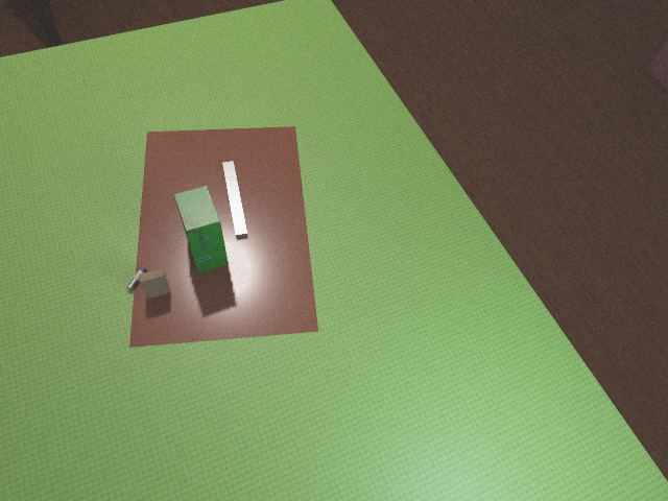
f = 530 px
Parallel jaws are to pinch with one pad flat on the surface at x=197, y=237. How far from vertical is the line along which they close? 90°
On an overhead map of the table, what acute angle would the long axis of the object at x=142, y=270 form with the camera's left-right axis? 67°
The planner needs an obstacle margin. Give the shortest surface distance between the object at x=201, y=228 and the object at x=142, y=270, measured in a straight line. 7.9 cm
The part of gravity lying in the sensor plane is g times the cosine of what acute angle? 58°
